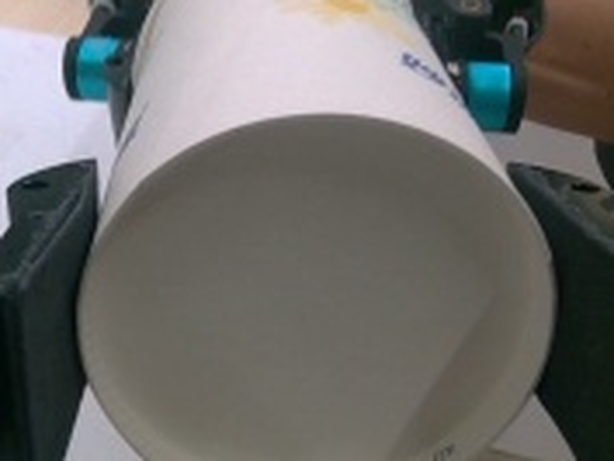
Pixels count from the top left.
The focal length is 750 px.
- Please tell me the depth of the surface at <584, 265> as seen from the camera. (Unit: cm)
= 8.9
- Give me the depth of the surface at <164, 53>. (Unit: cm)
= 11.3
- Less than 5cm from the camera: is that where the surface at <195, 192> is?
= No.
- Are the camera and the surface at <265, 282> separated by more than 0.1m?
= No.
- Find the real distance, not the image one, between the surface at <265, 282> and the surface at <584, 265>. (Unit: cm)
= 3.6
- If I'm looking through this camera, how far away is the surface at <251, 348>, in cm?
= 8.7
